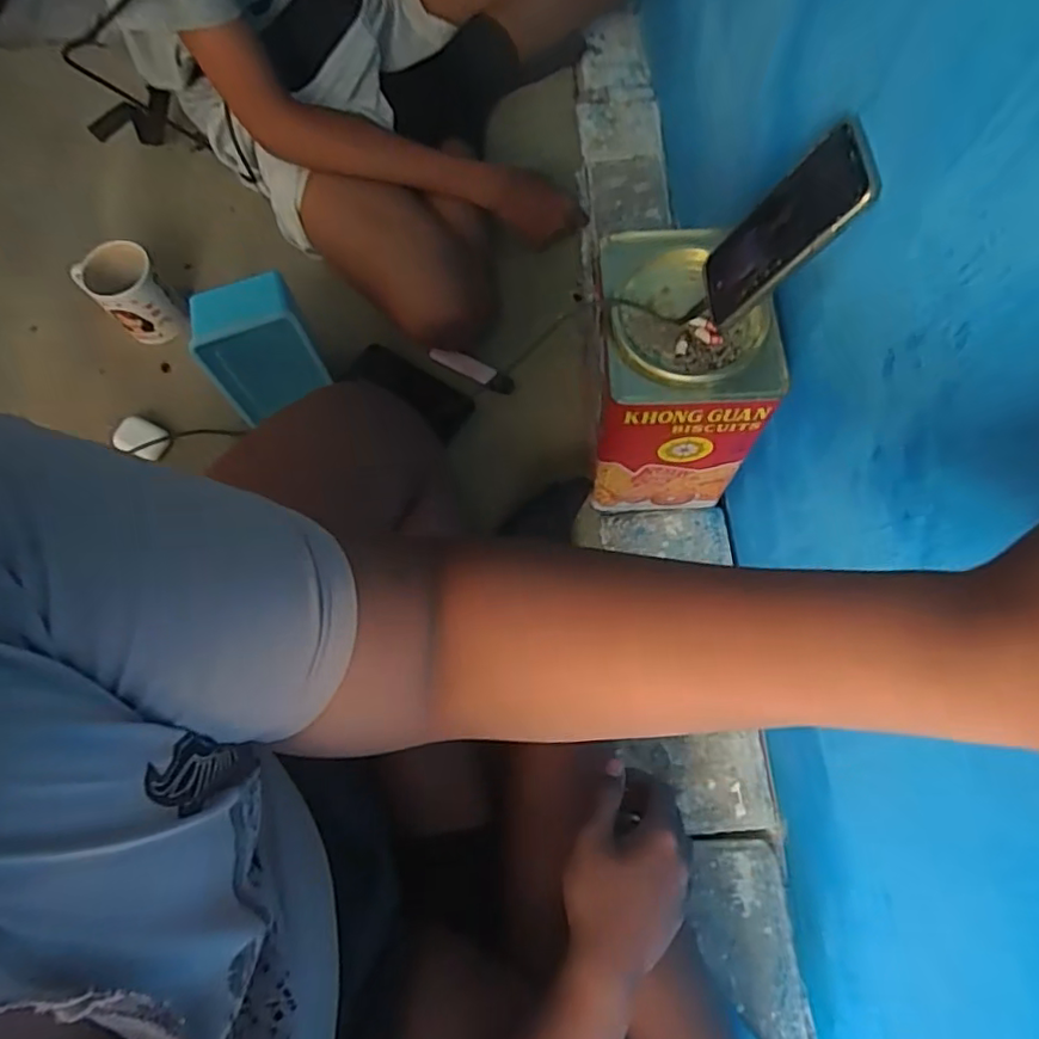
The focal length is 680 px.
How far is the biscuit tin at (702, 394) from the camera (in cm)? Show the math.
Opposite edges: (689, 229), (689, 507)
Actual size across the line of sight ≈ 26.8 cm
Size in pixels = 507 - 229 = 278 px
Depth = focal length × actual size / size in pixels = 680 × 26.8 / 278 = 65.6 cm
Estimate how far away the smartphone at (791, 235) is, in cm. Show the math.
Opposite edges: (708, 310), (869, 148)
Actual size across the line of sight ≈ 16.1 cm
Size in pixels = √((869 - 708)² + (310 - 148)²) = 228 px
Depth = focal length × actual size / size in pixels = 680 × 16.1 / 228 = 48.0 cm
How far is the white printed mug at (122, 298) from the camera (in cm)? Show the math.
Opposite edges: (95, 247), (172, 340)
Actual size across the line of sight ≈ 14.8 cm
Size in pixels = √((172 - 95)² + (340 - 247)²) = 121 px
Depth = focal length × actual size / size in pixels = 680 × 14.8 / 121 = 83.2 cm
